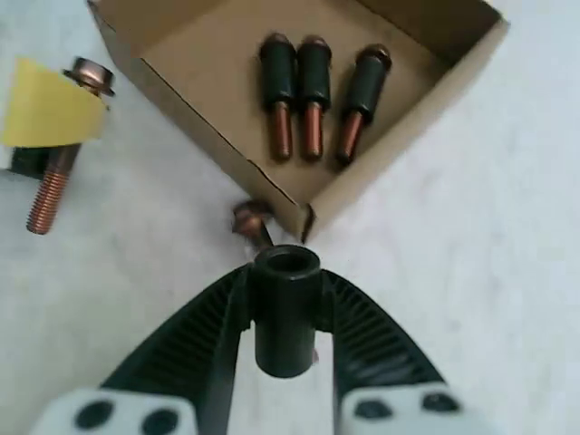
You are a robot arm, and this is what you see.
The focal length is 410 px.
Measured across, the black sleeve comes to 1.8 cm.
The black sleeve lies at roughly 11.7 cm from the camera.
